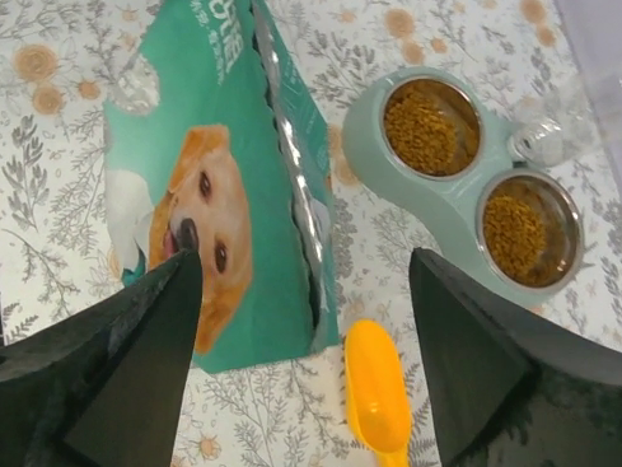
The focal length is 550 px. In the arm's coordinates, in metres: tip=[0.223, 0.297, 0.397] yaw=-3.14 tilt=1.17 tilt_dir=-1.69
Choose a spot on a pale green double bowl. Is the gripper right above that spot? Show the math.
Pale green double bowl: at (374, 171)
Going straight down, the gripper lands at: (250, 291)
Offset right in the picture ≈ 0.173 m
Offset up in the picture ≈ 0.155 m
Picture right, in the arm's axes = (cos(yaw), sin(yaw)) = (cos(-3.14), sin(-3.14)) = (-1.000, -0.002)
Picture up, in the arm's axes = (-sin(yaw), cos(yaw)) = (0.002, -1.000)
Move = offset right · picture right + offset up · picture up = 0.173 · (-1.000, -0.002) + 0.155 · (0.002, -1.000) = (-0.173, -0.155) m
Goal = tip + move = (0.223, 0.297) + (-0.173, -0.155) = (0.050, 0.142) m
Length of the move = √((-0.173)² + (-0.155)²) = 0.232 m
Lined up (within 0.02 m)? 0.232 ≥ 0.02, so no
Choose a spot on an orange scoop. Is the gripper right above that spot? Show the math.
Orange scoop: at (377, 390)
Going straight down, the gripper lands at: (250, 291)
Offset right in the picture ≈ 0.163 m
Offset up in the picture ≈ -0.061 m
Picture right, in the arm's axes = (cos(yaw), sin(yaw)) = (cos(-3.14), sin(-3.14)) = (-1.000, -0.002)
Picture up, in the arm's axes = (-sin(yaw), cos(yaw)) = (0.002, -1.000)
Move = offset right · picture right + offset up · picture up = 0.163 · (-1.000, -0.002) + (-0.061) · (0.002, -1.000) = (-0.163, 0.061) m
Goal = tip + move = (0.223, 0.297) + (-0.163, 0.061) = (0.060, 0.358) m
Length of the move = √((-0.163)² + 0.061²) = 0.174 m
Lined up (within 0.02 m)? 0.174 ≥ 0.02, so no
